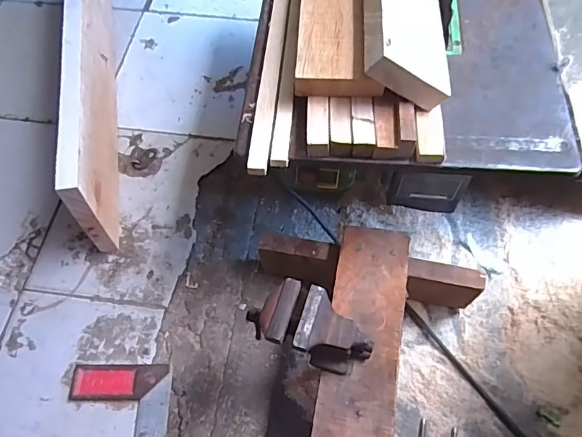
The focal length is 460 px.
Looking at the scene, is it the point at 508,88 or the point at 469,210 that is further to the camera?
the point at 469,210

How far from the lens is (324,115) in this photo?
0.460 metres

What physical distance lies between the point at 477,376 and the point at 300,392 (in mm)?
222

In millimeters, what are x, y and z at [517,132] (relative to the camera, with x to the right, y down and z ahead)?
(222, -84, 461)

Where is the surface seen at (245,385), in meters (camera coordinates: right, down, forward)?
(-0.058, 0.212, 0.578)

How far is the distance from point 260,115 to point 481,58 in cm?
25.3

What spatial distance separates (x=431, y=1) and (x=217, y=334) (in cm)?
46.9

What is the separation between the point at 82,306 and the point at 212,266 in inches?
7.24

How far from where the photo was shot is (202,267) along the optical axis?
66.2cm

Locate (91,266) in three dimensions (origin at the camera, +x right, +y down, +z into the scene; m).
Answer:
(-0.284, 0.068, 0.648)

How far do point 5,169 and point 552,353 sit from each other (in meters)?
0.851

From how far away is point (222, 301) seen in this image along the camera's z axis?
0.634 m

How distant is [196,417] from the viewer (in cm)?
56.1

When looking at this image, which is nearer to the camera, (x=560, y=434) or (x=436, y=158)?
(x=436, y=158)

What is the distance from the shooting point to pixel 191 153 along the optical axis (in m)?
0.750

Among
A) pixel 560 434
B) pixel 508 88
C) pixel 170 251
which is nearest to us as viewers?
pixel 508 88

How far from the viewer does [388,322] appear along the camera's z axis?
497 mm

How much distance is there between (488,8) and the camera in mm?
550

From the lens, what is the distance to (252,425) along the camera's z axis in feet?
1.820

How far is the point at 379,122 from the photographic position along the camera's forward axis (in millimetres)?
451

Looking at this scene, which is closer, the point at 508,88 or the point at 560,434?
the point at 508,88

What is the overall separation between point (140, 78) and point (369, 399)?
67.2cm

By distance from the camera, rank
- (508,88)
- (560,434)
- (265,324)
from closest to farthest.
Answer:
(265,324)
(508,88)
(560,434)
